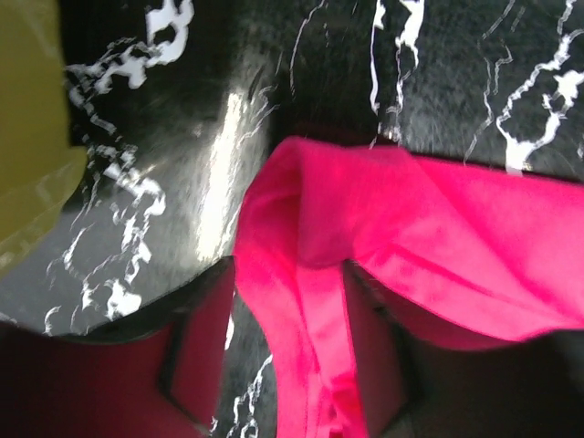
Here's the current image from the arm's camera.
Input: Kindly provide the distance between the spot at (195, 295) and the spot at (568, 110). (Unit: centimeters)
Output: 15.5 centimeters
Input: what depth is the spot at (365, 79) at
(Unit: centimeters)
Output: 13.9 centimeters
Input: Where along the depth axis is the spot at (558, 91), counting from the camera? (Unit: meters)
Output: 0.136 meters
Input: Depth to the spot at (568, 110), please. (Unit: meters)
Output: 0.138 meters
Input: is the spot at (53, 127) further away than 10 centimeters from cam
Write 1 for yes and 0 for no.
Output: 1
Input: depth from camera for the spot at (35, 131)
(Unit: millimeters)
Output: 119 millimeters
